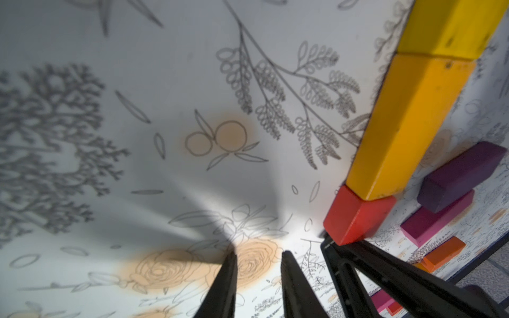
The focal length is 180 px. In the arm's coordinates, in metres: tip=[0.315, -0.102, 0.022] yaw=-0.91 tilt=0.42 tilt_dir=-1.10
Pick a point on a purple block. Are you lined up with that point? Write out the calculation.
Purple block: at (463, 176)
Where the gripper would land: (253, 250)
Error right in the image ≈ 0.153 m
Error up in the image ≈ 0.016 m
Image right, in the arm's axes = (cos(yaw), sin(yaw)) = (cos(-0.91), sin(-0.91)) = (0.614, -0.790)
Image up, in the arm's axes = (-sin(yaw), cos(yaw)) = (0.790, 0.614)
Move = error right * image right + error up * image up = 0.153 * (0.614, -0.790) + 0.016 * (0.790, 0.614) = (0.107, -0.111) m
Target = tip + move = (0.315, -0.102) + (0.107, -0.111) = (0.422, -0.213) m
Distance to move = sqrt(0.107^2 + (-0.111)^2) = 0.154 m
Lined up (within 0.02 m)? 0.154 >= 0.02, so no
